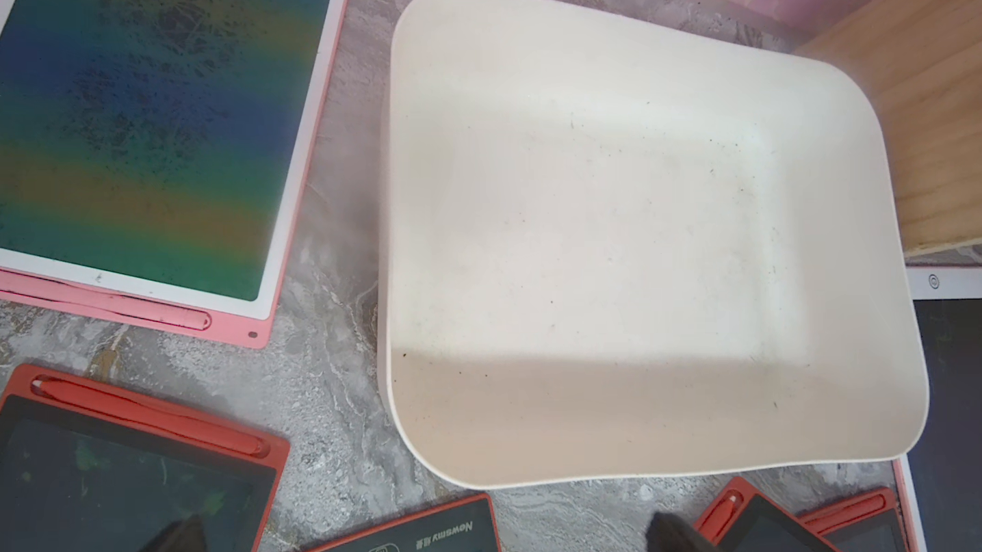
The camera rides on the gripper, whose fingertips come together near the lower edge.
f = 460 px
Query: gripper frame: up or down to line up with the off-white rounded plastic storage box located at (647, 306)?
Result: Down.
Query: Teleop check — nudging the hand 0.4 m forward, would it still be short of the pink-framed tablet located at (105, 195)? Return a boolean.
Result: False
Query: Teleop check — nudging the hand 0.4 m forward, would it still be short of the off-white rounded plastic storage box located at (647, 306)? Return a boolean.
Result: False
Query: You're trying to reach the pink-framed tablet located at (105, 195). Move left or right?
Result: Left.
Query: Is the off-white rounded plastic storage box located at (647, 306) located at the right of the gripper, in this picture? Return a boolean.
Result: True
